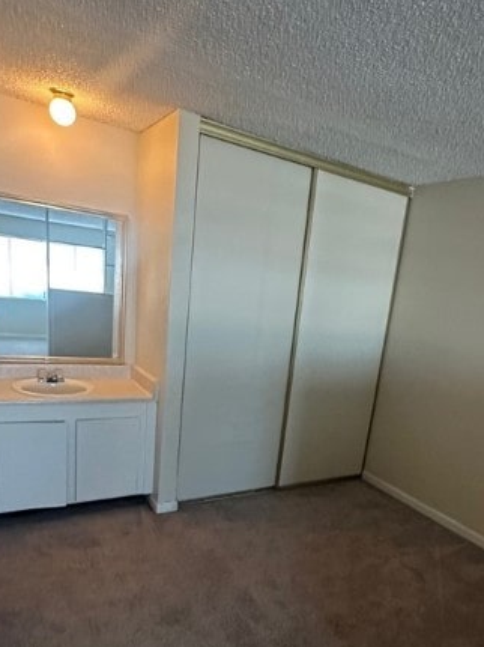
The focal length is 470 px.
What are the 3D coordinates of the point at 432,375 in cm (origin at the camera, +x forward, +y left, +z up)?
(333, -141, -40)

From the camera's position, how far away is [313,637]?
1.86 meters

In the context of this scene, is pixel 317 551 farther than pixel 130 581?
Yes

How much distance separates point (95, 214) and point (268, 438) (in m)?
1.89

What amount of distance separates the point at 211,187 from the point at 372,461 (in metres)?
2.47

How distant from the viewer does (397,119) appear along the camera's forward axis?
253 centimetres

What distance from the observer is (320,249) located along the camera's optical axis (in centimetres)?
335

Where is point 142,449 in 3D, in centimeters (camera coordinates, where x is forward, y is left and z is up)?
(295, 64, -83)

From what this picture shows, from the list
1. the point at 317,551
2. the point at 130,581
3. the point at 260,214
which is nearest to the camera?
the point at 130,581

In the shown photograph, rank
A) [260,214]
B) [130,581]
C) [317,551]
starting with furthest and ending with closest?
[260,214], [317,551], [130,581]

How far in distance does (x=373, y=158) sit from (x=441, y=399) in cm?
168

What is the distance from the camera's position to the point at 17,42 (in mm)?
2290

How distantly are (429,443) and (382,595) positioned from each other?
53.9 inches

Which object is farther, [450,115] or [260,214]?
[260,214]

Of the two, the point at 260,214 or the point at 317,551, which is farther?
the point at 260,214

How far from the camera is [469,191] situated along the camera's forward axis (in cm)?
331

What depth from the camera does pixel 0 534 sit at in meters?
2.51

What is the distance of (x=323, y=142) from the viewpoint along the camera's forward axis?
3.02 metres

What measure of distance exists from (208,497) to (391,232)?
2.40m

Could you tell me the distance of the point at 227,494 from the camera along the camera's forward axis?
3.22 meters

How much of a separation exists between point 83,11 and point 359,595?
279cm

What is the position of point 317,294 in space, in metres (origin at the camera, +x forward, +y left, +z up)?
(3.39, -0.55, 0.17)

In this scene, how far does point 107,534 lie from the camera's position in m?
2.60
